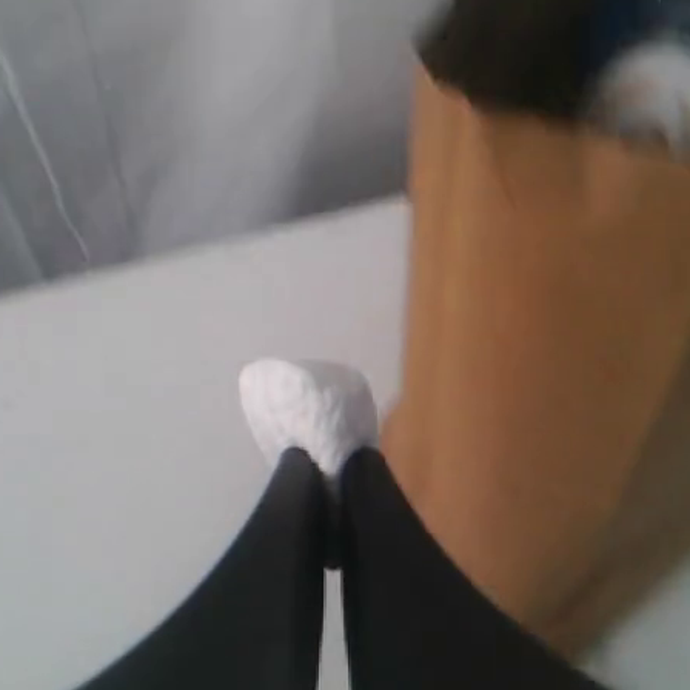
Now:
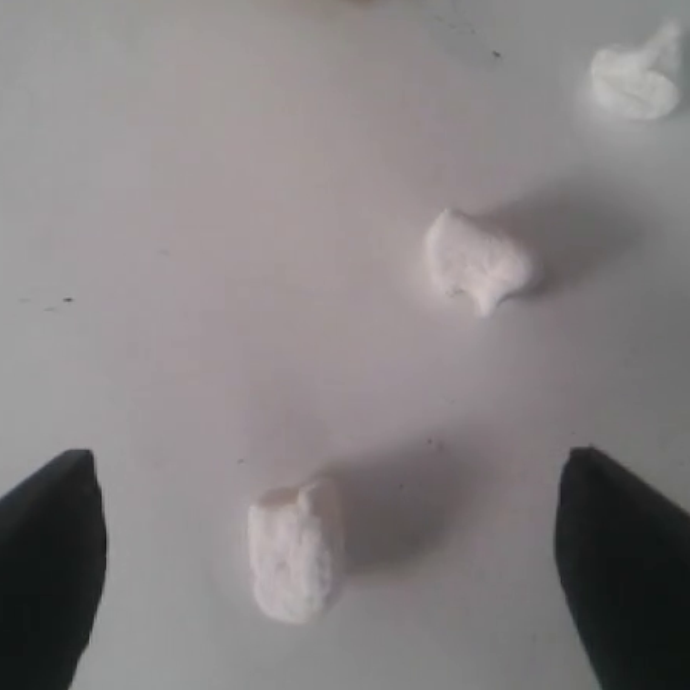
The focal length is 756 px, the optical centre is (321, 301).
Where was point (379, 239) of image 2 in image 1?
out of view
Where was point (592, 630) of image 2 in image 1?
on the gripper
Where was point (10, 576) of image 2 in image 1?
on the gripper
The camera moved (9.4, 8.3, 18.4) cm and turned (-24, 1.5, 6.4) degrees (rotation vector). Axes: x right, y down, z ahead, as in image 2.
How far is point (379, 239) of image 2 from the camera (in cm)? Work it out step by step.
In image 1: out of view, so can't triangulate
Estimated depth ≈ 20.3 cm
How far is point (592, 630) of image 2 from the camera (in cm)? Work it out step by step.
In image 1: it moves with the camera, so can't triangulate
Estimated depth ≈ 10.6 cm
